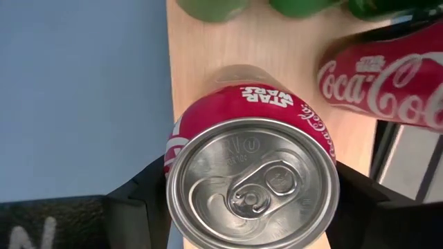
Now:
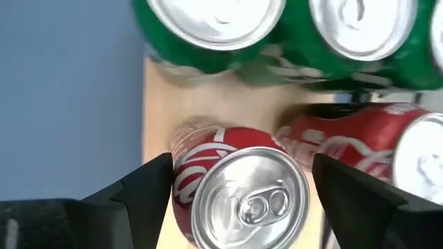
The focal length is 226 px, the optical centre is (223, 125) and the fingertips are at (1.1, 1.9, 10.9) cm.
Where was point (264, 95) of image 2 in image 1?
[302, 28]
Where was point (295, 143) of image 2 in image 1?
[342, 79]
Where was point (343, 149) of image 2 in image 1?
[417, 67]
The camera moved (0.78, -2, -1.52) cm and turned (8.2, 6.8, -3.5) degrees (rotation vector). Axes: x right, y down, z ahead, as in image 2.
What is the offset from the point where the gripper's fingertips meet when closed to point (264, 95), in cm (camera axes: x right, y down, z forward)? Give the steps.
In image 1: (302, 28)
Lens distortion: small
With the camera's turn undone = (302, 28) rotated by (-8.2, -6.8, 3.5) degrees = (274, 71)
Shift in y = 71 - 95 = -24 px
Pixels from centre = 71 - 125 = -54 px
Depth = (focal length × move down - pixels from centre × move ahead) / shift = (226 × (-2) - (-54) × (-1.52)) / (-24) = (-452 - 82.08) / (-24) = -534.08 / (-24) = 22.3 cm
Right of the camera = (x - centre x) × depth / focal length = (264 - 223) × 22.3 / 226 = 4.0 cm
Down from the camera = (y - centre y) × depth / focal length = (95 - 125) × 22.3 / 226 = -3.0 cm
From the fingertips = (right, down, depth) - fingertips = (4.0, -3.0, 22.3) - (1.1, 1.9, 10.9) = (2.9, -4.9, 11.4) cm
Between the fingers? no
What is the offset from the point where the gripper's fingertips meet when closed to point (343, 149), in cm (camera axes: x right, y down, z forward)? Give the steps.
In image 1: (417, 67)
Lens distortion: small
With the camera's turn undone = (417, 67) rotated by (-8.2, -6.8, 3.5) degrees = (373, 114)
Shift in y = 114 - 149 = -35 px
Pixels from centre = 114 - 125 = -11 px
Depth = (focal length × move down - pixels from centre × move ahead) / shift = (226 × (-2) - (-11) × (-1.52)) / (-35) = (-452 - 16.72) / (-35) = -468.72 / (-35) = 13.4 cm
Right of the camera = (x - centre x) × depth / focal length = (343 - 223) × 13.4 / 226 = 7.1 cm
Down from the camera = (y - centre y) × depth / focal length = (149 - 125) × 13.4 / 226 = 1.4 cm
From the fingertips = (right, down, depth) - fingertips = (7.1, 1.4, 13.4) - (1.1, 1.9, 10.9) = (6.0, -0.5, 2.5) cm
Between the fingers? no
